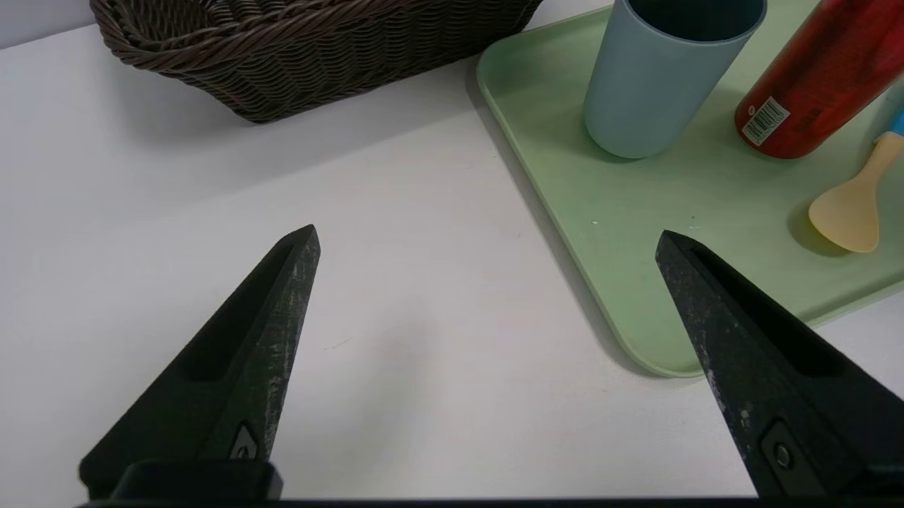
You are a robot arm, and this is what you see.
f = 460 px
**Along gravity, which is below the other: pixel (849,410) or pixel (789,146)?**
Pixel (789,146) is lower.

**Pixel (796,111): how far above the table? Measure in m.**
It's 0.047m up.

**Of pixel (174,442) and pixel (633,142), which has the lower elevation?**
It's pixel (633,142).

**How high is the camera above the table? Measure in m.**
It's 0.261m up.

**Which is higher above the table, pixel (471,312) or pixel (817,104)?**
It's pixel (817,104).

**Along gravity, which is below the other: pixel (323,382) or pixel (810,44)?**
Pixel (323,382) is lower.

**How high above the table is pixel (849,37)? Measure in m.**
Its height is 0.094m.

